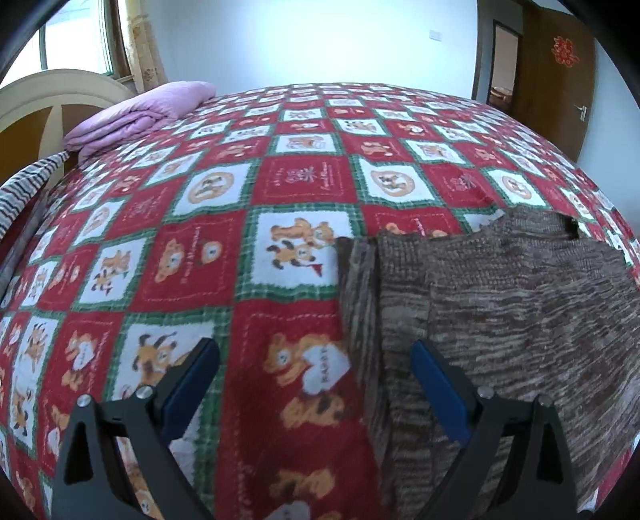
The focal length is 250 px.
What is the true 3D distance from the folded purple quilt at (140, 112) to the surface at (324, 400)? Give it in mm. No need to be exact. 838 mm
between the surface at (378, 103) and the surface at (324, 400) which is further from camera the surface at (378, 103)
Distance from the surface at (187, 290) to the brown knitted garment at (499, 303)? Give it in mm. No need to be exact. 217 mm
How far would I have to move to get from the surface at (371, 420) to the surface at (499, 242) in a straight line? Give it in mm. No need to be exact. 177 mm
